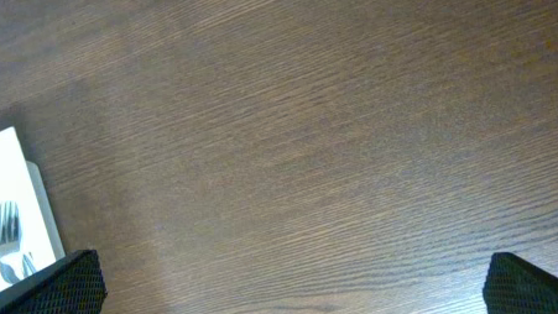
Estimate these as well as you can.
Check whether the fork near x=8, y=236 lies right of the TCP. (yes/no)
No
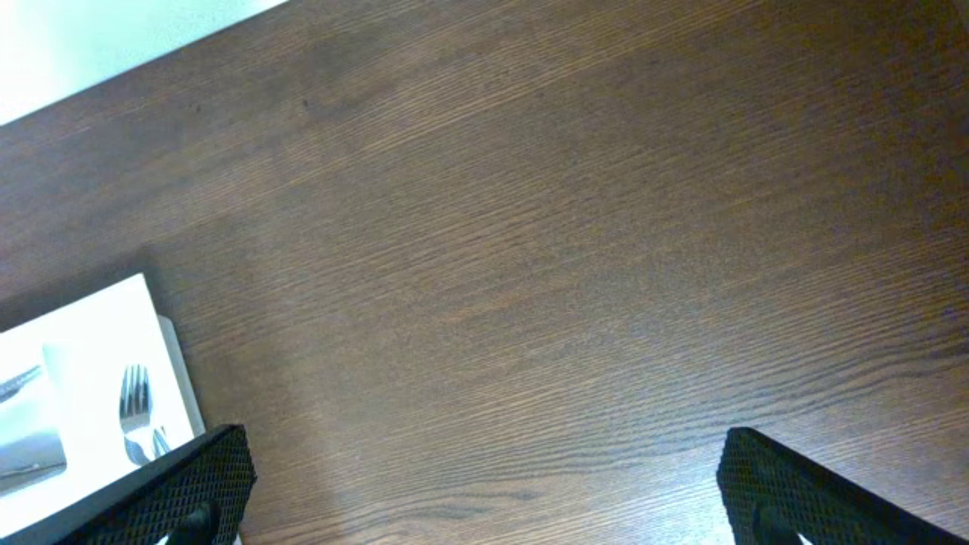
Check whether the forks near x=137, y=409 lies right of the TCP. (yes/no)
No
